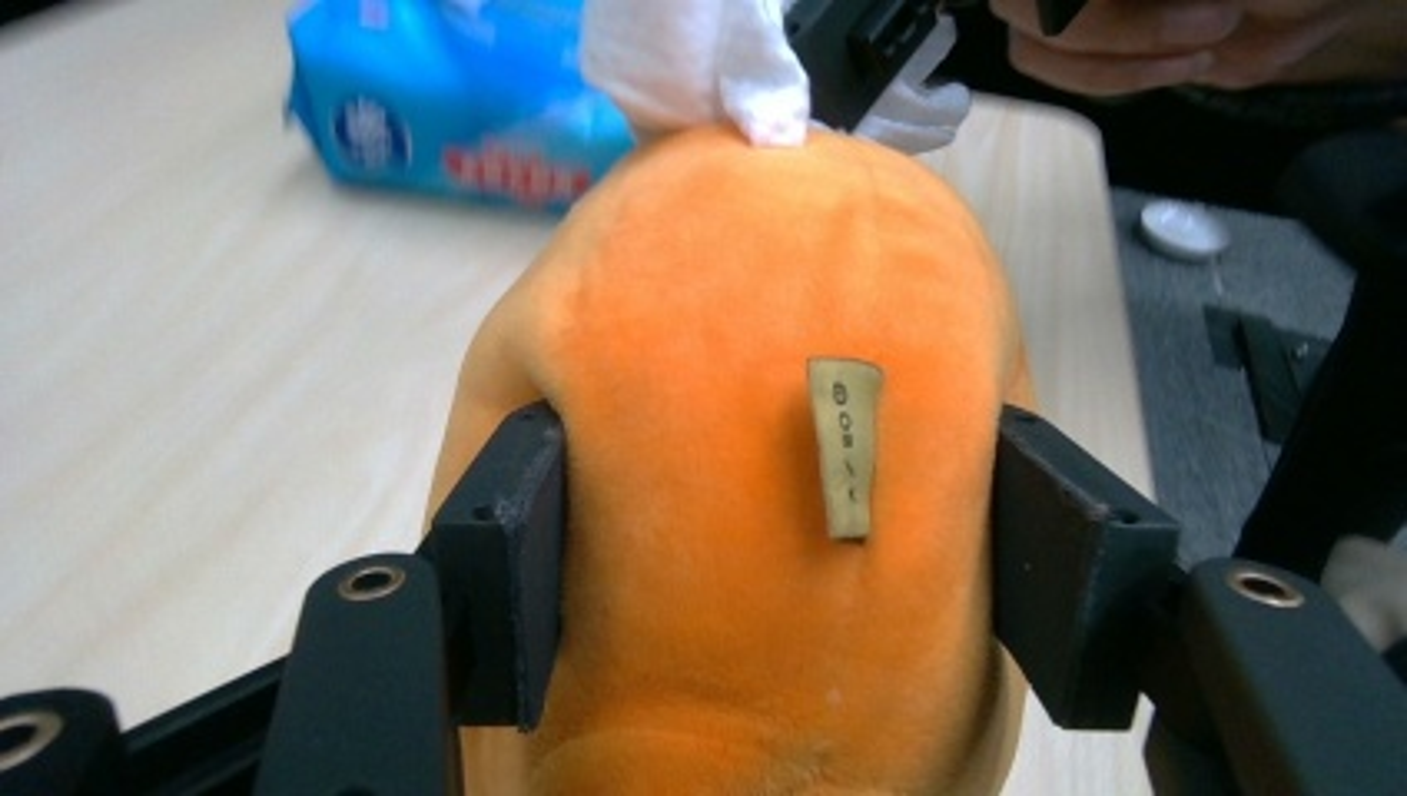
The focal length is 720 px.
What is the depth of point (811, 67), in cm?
13.0
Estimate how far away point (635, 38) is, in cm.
11.3
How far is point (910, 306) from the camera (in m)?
0.086
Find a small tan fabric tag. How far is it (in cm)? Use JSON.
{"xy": [844, 449], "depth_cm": 7.7}
